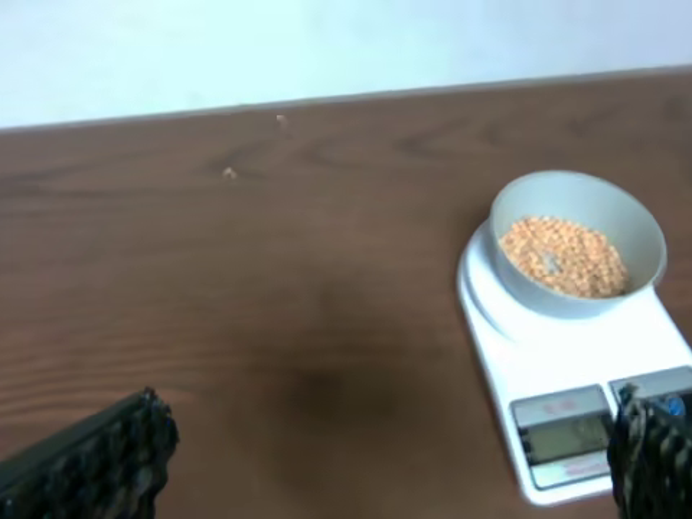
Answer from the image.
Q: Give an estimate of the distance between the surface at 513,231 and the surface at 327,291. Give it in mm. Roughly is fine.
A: 157 mm
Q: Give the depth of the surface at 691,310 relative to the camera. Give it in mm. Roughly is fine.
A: I'd estimate 356 mm.
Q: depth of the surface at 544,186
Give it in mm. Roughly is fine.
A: It's roughly 347 mm from the lens.
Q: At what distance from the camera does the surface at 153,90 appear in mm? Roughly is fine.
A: It's roughly 531 mm from the lens.
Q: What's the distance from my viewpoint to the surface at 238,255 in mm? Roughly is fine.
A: Somewhere near 418 mm.
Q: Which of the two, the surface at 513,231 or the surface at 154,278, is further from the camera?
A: The surface at 154,278, it's more distant.
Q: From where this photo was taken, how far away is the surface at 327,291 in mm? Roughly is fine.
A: Maybe 390 mm.
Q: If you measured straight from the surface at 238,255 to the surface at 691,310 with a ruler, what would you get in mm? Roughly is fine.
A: It comes to 385 mm.
